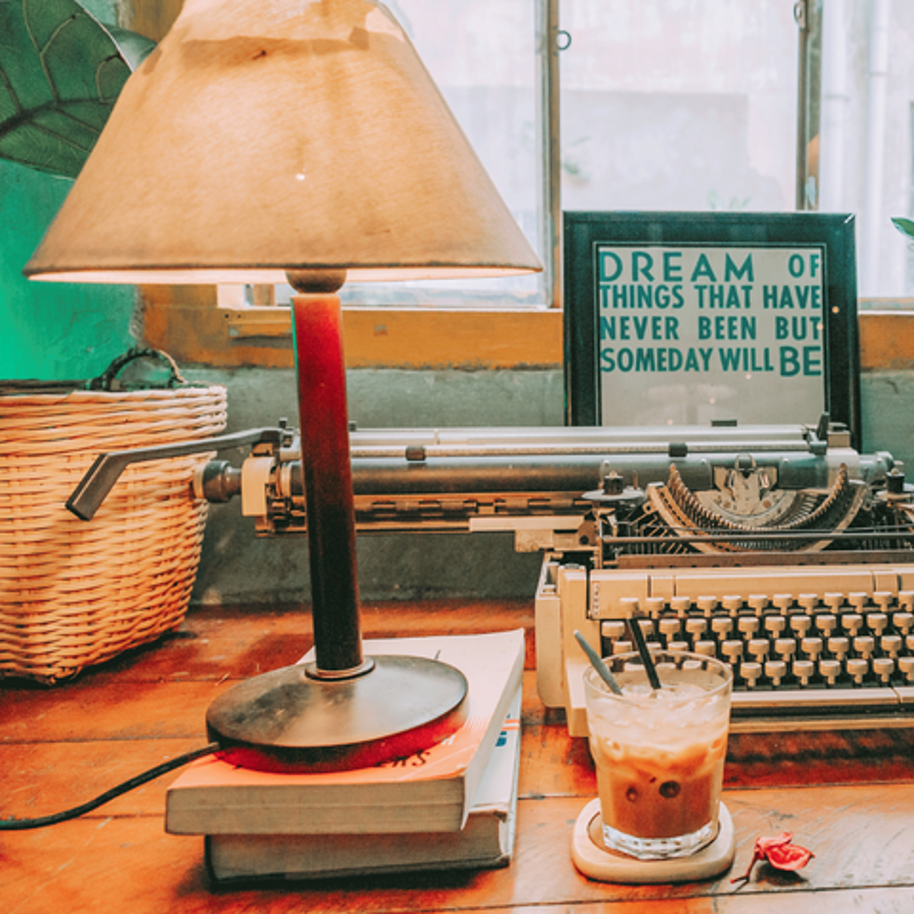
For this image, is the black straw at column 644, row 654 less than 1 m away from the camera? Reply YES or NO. YES
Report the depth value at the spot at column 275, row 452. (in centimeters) It's roughly 97.4 cm from the lens.
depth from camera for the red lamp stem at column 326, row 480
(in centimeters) Looks like 66.1 cm.
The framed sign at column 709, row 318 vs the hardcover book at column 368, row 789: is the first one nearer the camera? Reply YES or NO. NO
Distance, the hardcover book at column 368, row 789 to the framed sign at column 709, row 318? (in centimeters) Looks like 70.8 cm.
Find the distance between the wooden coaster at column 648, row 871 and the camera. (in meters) 0.611 m or so.
